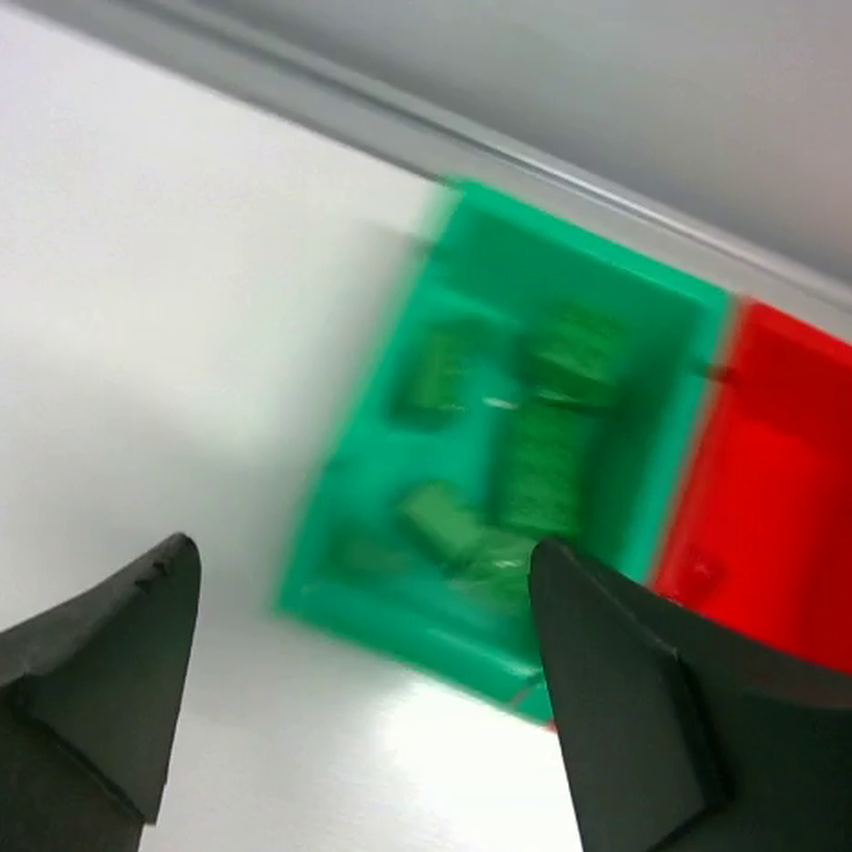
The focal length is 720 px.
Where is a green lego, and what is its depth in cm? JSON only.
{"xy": [431, 509], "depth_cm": 29.3}
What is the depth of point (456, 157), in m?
0.368
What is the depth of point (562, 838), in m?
0.295
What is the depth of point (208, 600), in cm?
30.2
